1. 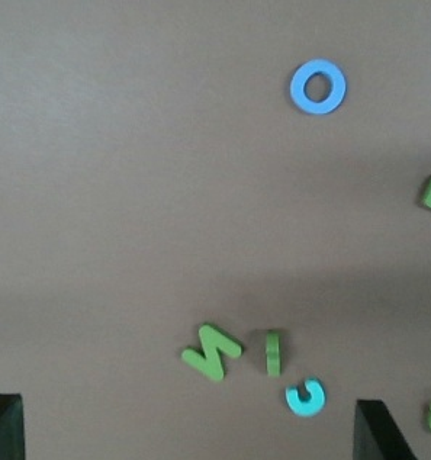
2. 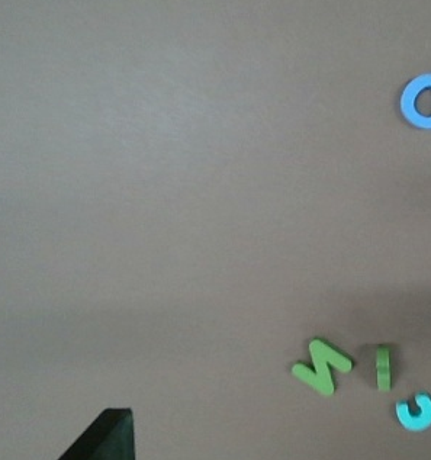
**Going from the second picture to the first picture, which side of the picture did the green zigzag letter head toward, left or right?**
Left

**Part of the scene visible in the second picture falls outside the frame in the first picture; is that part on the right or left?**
Left

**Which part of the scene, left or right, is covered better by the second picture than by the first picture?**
Left

